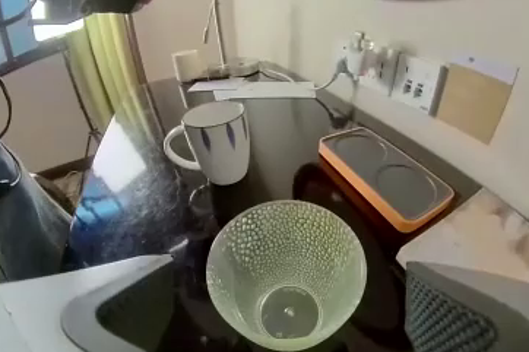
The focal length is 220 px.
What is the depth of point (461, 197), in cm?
25.8
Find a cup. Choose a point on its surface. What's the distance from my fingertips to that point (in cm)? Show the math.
Where the fingertips would meet: pixel (279, 257), depth ≈ 10.7 cm
Cup: pixel (215, 126), depth ≈ 22.3 cm
Forward = object depth − fingertip depth = 22.3 − 10.7 = 11.6 cm
Right of the fingertips ≈ -7.4 cm
Down from the fingertips ≈ -8.2 cm
Distance = √(forward² + right² + down²) = √(11.6² + (-7.4)² + (-8.2)²) = 16.0 cm
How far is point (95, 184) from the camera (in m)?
0.273
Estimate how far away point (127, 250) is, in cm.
19.4
